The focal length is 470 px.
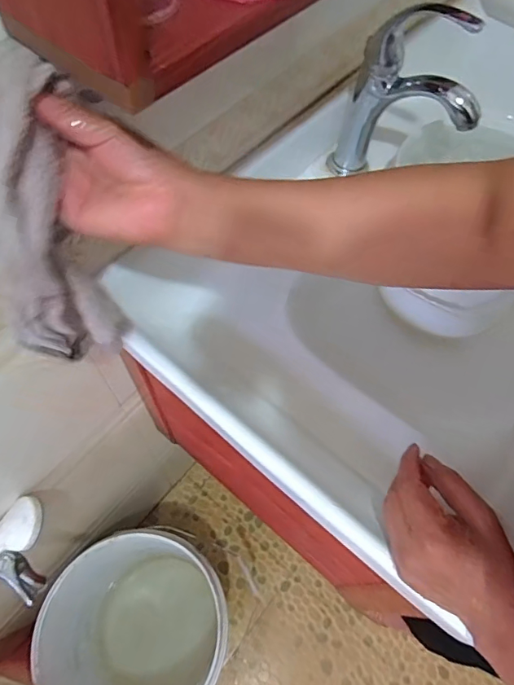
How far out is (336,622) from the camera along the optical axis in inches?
42.73

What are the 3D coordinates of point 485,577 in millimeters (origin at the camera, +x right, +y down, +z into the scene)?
(153, 156, 313)

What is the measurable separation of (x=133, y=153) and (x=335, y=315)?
1.001 feet

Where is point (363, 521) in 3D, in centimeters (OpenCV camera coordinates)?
(9.0, 15.0, 39.5)

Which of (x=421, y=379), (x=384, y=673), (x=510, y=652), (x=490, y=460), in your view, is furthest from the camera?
(x=384, y=673)

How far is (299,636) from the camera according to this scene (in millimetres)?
1071

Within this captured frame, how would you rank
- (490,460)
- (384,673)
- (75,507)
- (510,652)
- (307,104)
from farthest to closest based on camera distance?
1. (384,673)
2. (75,507)
3. (307,104)
4. (490,460)
5. (510,652)

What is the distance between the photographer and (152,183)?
0.286 metres

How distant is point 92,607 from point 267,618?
1.297 feet

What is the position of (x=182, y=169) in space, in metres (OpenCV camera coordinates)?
(-0.047, -0.111, 0.295)

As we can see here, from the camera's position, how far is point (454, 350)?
50.9 cm

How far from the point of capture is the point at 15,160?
26.0 centimetres

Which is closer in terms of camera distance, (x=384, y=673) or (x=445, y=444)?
(x=445, y=444)

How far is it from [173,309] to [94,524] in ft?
2.010

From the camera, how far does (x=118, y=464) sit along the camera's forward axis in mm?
860

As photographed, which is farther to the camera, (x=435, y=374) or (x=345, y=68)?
(x=345, y=68)

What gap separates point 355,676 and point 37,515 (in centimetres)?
84.1

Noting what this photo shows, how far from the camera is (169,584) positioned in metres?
1.121

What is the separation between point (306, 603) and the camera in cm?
109.6

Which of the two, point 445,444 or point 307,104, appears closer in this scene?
point 445,444

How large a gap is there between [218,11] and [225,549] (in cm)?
113.0

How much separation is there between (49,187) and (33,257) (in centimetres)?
4.5

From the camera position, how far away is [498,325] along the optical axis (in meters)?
0.498
